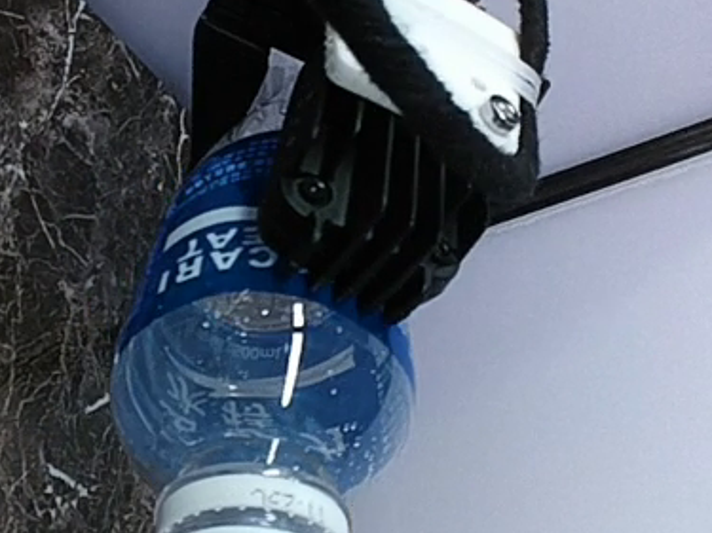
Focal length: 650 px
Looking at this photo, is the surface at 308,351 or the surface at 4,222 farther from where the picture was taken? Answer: The surface at 4,222.
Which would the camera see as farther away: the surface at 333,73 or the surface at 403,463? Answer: The surface at 403,463.
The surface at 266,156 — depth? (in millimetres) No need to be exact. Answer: 117 mm.
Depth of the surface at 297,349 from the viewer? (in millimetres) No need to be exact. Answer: 101 mm.
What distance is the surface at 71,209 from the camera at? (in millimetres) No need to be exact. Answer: 462 mm.
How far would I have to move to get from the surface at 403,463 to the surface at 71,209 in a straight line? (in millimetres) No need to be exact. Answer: 483 mm.
